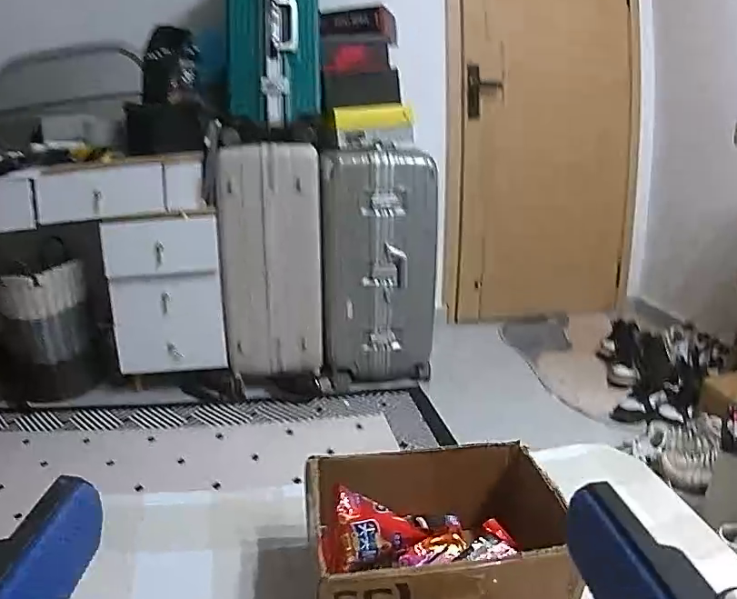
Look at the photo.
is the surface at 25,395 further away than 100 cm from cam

yes

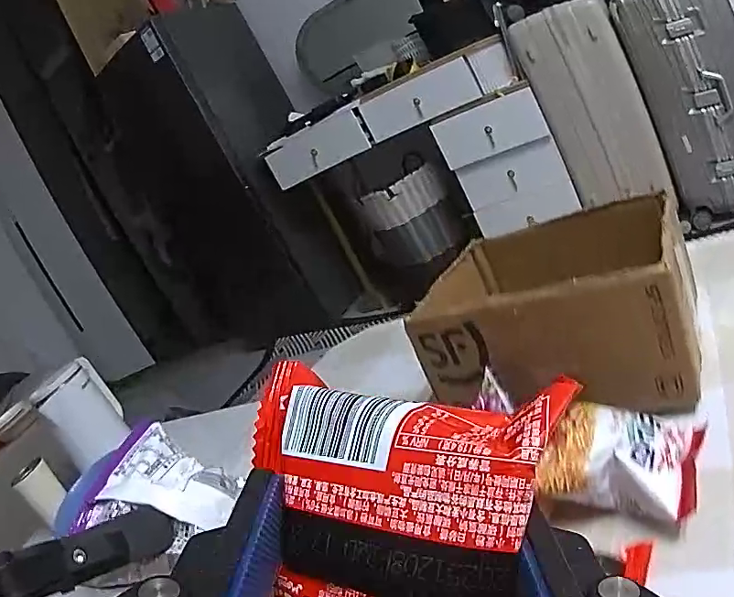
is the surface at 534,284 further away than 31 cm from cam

yes

